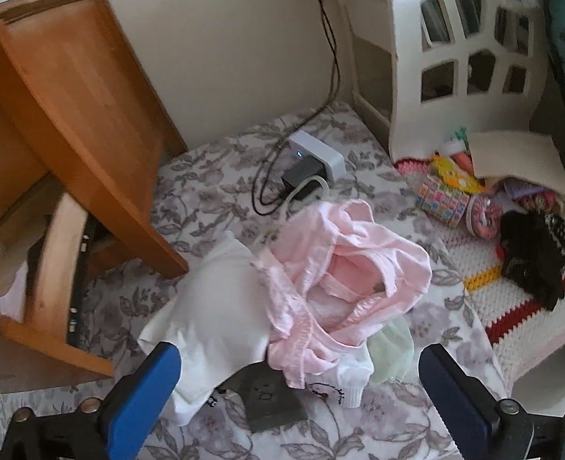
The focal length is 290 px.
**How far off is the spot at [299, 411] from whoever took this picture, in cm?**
27 cm

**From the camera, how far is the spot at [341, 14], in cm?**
47 cm

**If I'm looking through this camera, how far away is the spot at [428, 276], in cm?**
23 cm

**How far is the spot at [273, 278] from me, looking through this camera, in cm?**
24 cm

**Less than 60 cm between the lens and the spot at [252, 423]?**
Yes

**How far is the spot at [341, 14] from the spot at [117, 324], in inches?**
29 in

